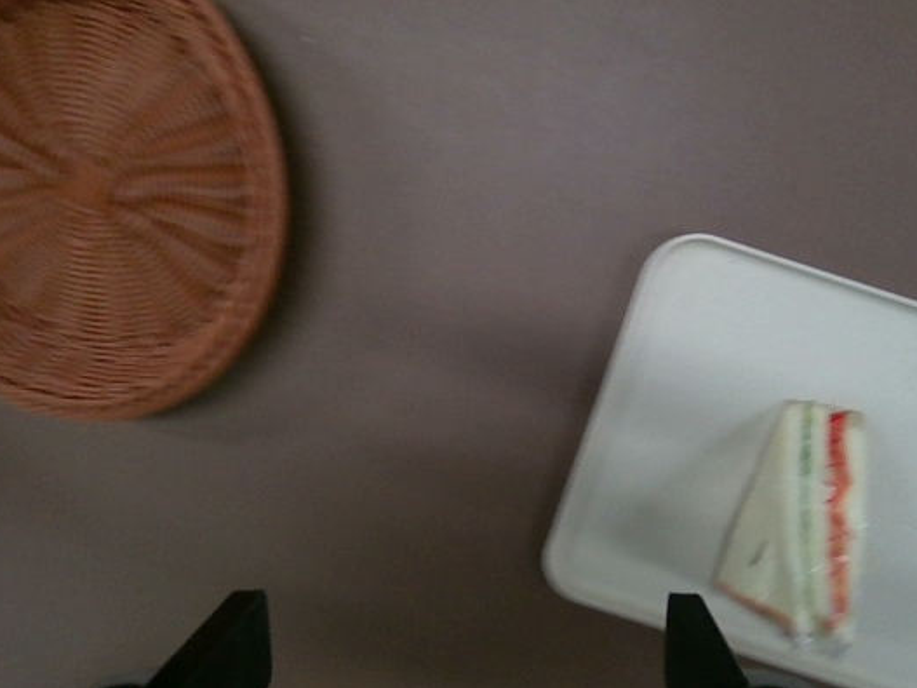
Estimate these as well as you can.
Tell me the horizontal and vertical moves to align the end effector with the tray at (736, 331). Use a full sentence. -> For the TCP to aim directly at the tray at (736, 331), the required in-plane correction is 6 inches to the right and 2 inches up.
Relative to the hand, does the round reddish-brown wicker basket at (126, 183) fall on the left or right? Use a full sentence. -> To line up with the round reddish-brown wicker basket, the gripper must shift left.
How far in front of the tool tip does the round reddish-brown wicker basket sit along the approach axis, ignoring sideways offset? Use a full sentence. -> Along the tool axis, the round reddish-brown wicker basket sits beyond the tool tip by 12 inches.
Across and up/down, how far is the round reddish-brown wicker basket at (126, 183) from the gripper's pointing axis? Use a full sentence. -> To line the gripper up with the round reddish-brown wicker basket at (126, 183) in its own frame, it should move 9 inches to the left and 5 inches up.
